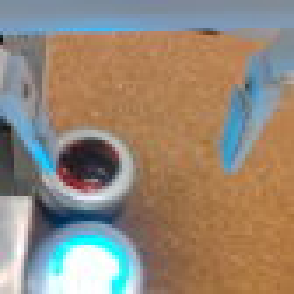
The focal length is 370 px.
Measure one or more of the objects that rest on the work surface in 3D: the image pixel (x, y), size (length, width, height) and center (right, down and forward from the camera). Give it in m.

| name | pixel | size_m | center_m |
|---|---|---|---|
| silver jar | [106, 201] | [0.064, 0.059, 0.042] | [-0.041, 0.025, 0.264] |

